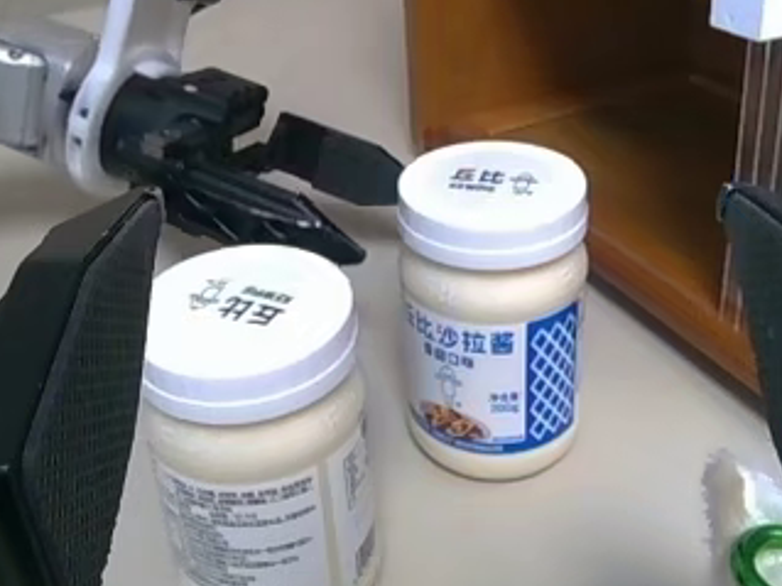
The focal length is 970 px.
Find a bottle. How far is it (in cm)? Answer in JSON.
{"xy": [493, 212], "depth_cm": 26.1}
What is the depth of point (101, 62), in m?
0.368
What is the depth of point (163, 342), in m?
0.221
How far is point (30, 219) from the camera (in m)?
0.446
